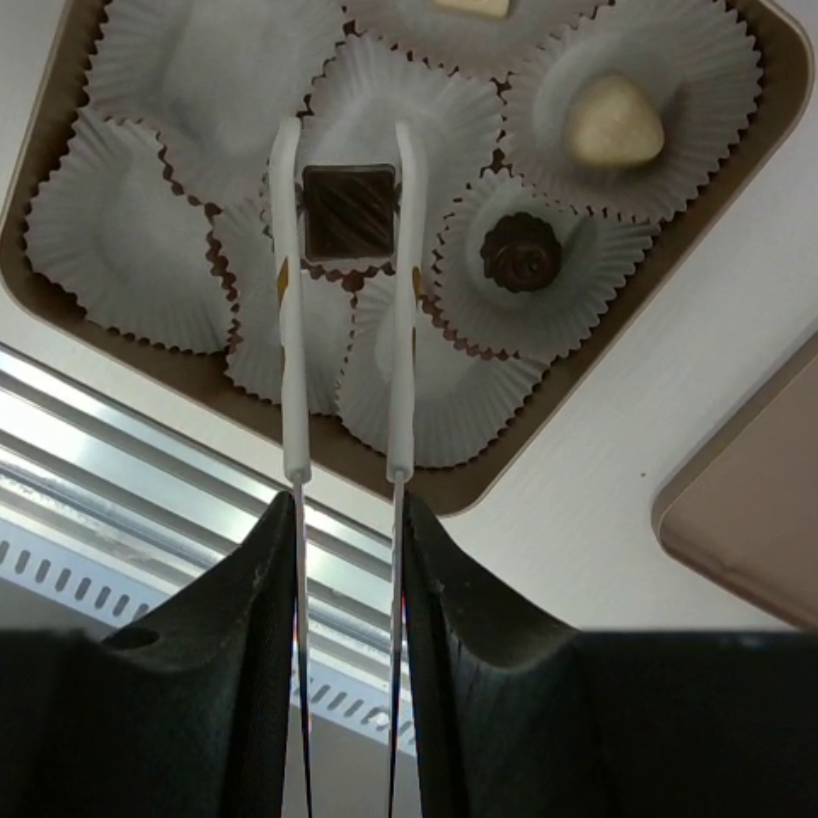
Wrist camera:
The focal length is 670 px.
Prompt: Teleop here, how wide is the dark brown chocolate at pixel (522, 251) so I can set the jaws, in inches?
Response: Approximately 1.1 inches.

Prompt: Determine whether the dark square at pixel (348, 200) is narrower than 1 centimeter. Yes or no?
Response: No.

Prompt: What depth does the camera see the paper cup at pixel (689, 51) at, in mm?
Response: Approximately 203 millimeters.

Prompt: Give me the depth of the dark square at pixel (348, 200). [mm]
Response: Approximately 179 millimeters.

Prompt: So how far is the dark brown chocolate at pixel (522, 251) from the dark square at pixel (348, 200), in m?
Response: Approximately 0.086 meters.

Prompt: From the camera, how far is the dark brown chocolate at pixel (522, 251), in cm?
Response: Approximately 23.8 centimeters.

